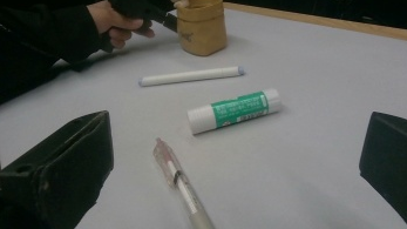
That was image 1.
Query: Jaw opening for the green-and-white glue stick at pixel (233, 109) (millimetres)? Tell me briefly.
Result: My estimate is 22 mm.
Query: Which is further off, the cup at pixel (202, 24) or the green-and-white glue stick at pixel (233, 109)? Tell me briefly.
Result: The cup is the more distant one.
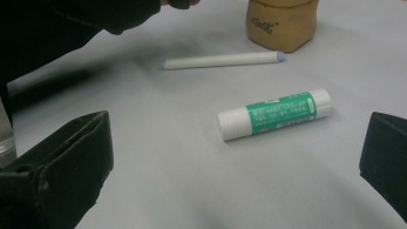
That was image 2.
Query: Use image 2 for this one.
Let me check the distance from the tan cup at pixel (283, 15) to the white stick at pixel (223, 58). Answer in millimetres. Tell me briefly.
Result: Approximately 80 mm.
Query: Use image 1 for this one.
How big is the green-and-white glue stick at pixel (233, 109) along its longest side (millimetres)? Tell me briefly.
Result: My estimate is 95 mm.
